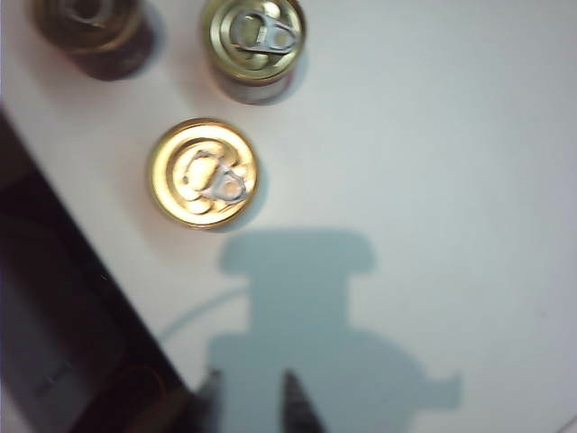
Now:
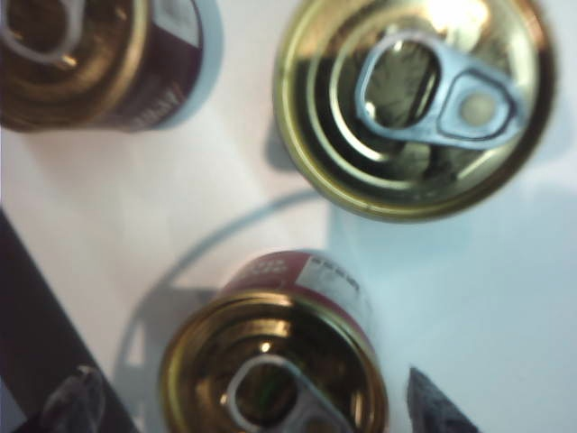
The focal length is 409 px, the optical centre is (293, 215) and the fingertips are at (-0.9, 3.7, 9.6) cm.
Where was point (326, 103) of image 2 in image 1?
[225, 38]
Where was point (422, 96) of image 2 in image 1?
[259, 34]
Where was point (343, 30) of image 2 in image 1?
[228, 10]
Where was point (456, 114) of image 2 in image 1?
[273, 40]
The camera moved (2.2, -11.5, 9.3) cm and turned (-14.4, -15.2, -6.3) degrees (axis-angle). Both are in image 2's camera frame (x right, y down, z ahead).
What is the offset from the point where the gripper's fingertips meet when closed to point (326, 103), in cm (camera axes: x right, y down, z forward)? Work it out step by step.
Match in image 1: (225, 38)
Lens distortion: small
Corrected for the turn = (225, 38) rotated by (14.4, 15.2, 6.3) degrees = (362, -103)
Parallax in y = -103 - 103 = -206 px
Pixels from centre = -103 - 215 = -318 px
Depth = (focal length * move down - pixels from centre * move ahead) / parallax = (409 * (-11.5) - (-318) * 9.3) / (-206) = (-4703.5 - (-2957.4)) / (-206) = -1746.1 / (-206) = 8.5 cm
Right of the camera = (x - centre x) * depth / focal length = (326 - 293) * 8.5 / 409 = 0.7 cm
Down from the camera = (y - centre y) * depth / focal length = (103 - 215) * 8.5 / 409 = -2.3 cm
From the fingertips = (right, down, depth) - fingertips = (0.7, -2.3, 8.5) - (-0.9, 3.7, 9.6) = (1.6, -6.0, -1.1) cm
Between the fingers? no
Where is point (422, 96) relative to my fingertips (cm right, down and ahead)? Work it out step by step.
Match in image 1: (259, 34)
Lens distortion: small
Corrected for the turn = (259, 34) rotated by (14.4, 15.2, 6.3) degrees = (403, -111)
Parallax in y = -111 - 96 = -207 px
Pixels from centre = -111 - 215 = -326 px
Depth = (focal length * move down - pixels from centre * move ahead) / parallax = (409 * (-11.5) - (-326) * 9.3) / (-207) = (-4703.5 - (-3031.8)) / (-207) = -1671.7 / (-207) = 8.1 cm
Right of the camera = (x - centre x) * depth / focal length = (422 - 293) * 8.1 / 409 = 2.6 cm
Down from the camera = (y - centre y) * depth / focal length = (96 - 215) * 8.1 / 409 = -2.4 cm
From the fingertips = (right, down, depth) - fingertips = (2.6, -2.4, 8.1) - (-0.9, 3.7, 9.6) = (3.5, -6.1, -1.5) cm
Between the fingers? no
